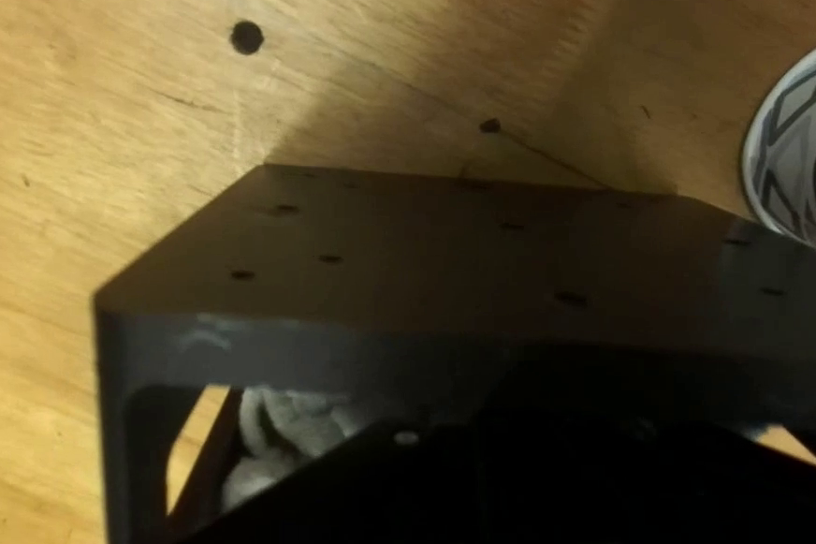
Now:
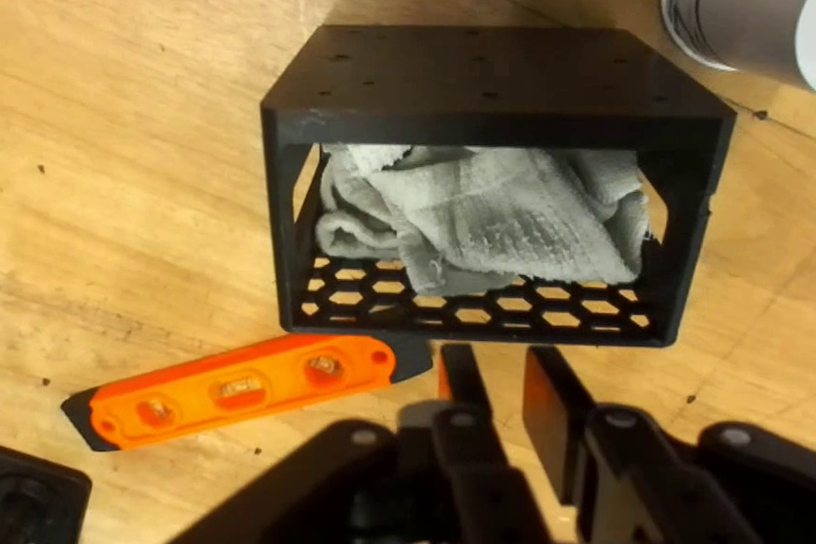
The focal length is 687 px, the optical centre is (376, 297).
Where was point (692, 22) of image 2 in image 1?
[805, 199]
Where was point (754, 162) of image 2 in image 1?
out of view
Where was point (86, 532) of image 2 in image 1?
out of view
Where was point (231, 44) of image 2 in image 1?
[130, 182]
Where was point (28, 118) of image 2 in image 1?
out of view
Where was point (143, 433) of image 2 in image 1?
out of view
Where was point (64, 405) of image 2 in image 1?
out of view
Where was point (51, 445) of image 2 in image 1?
out of view
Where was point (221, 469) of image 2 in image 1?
out of view
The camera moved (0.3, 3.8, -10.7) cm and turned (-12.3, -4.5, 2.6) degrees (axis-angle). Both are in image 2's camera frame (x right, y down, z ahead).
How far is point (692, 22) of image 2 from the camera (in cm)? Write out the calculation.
Match in image 1: (805, 199)
Lens distortion: small
Corrected for the turn = (805, 199) rotated by (12.3, 4.5, -2.6) degrees = (905, 7)
Shift in x = 905 - 692 = 213 px
Pixels from centre = 905 - 376 = 529 px
Depth = (focal length * move right - pixels from centre * move ahead) / shift = (687 * 0.3 - 529 * (-10.7)) / 213 = (206.1 - (-5660.3)) / 213 = 5866.4 / 213 = 27.5 cm
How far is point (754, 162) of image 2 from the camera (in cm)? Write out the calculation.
Match in image 1: out of view, so can't triangulate
Depth by eye: about 32.9 cm
